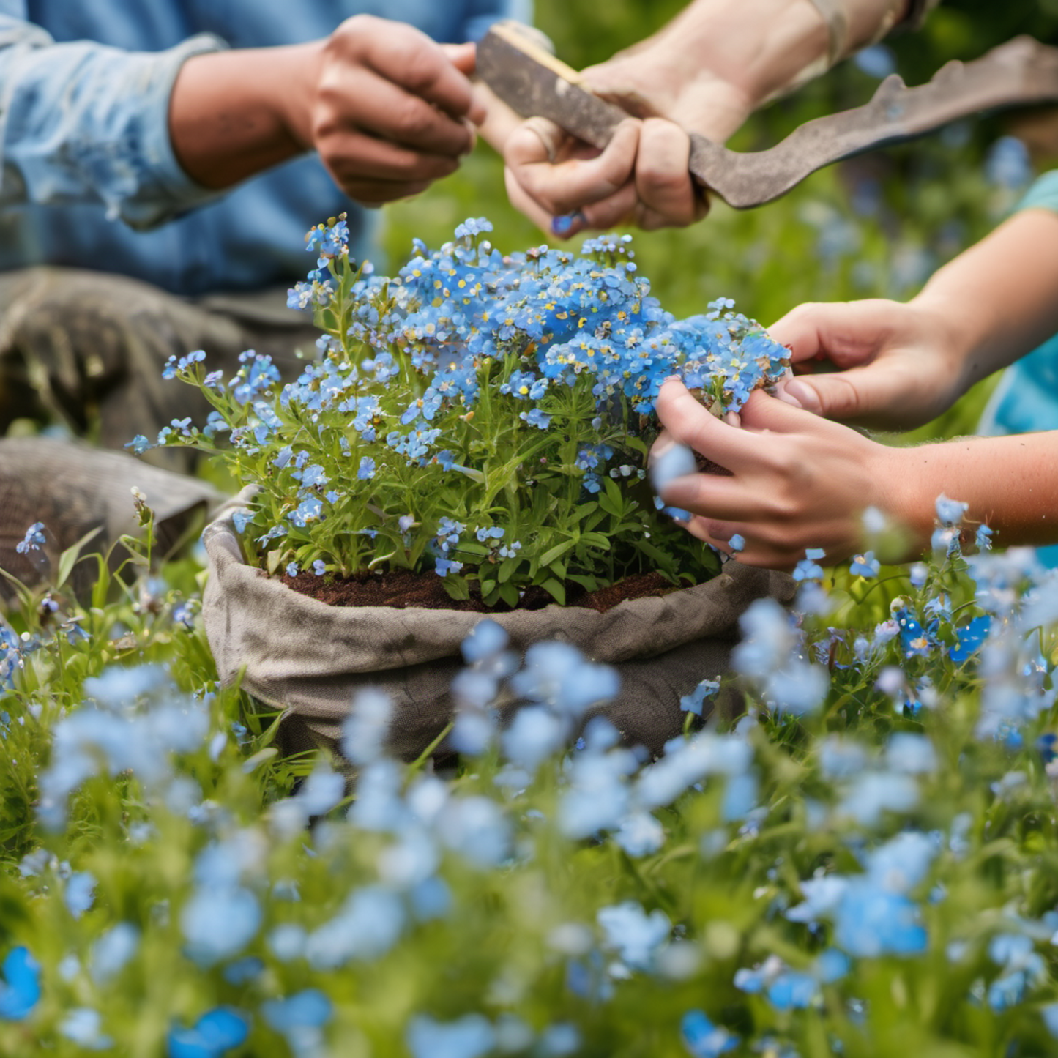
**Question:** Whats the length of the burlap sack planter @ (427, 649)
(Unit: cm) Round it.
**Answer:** 35 cm.

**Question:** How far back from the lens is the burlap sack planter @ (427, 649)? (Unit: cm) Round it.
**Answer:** 96 cm.

